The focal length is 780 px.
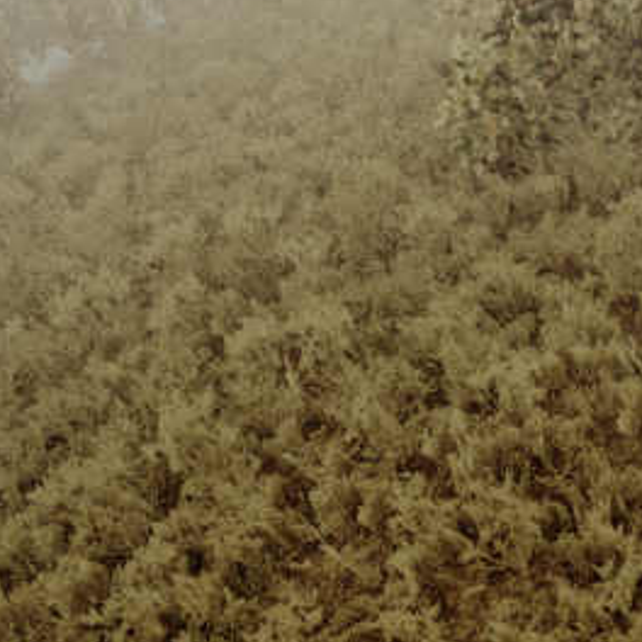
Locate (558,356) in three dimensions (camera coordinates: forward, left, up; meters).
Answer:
(5.16, -1.62, -0.24)

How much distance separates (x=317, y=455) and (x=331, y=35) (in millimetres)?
7782

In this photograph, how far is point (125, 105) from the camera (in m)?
11.8

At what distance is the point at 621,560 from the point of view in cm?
428

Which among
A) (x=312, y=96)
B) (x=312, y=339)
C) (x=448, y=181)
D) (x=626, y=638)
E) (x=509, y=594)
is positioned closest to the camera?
(x=626, y=638)

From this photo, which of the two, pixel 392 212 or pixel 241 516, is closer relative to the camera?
pixel 241 516

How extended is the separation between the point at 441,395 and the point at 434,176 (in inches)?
123

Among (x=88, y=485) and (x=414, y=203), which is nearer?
(x=88, y=485)

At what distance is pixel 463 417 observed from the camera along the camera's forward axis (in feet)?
17.2

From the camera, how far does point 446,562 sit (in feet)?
15.8

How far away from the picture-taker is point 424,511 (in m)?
4.74

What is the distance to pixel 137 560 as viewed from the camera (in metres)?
5.83

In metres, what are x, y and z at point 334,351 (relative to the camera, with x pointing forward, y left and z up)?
(6.19, -0.15, -0.21)

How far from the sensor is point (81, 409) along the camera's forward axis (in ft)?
21.5

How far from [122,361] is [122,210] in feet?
8.32

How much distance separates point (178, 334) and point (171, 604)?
2.59m

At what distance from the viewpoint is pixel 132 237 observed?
357 inches

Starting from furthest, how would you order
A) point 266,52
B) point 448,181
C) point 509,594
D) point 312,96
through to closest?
point 266,52 > point 312,96 > point 448,181 > point 509,594

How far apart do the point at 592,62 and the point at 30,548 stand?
572 cm

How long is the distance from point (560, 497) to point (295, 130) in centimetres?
616

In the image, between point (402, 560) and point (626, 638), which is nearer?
point (626, 638)

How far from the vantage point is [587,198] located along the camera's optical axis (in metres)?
6.51

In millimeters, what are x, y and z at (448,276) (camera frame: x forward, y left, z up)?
(6677, -1127, 401)
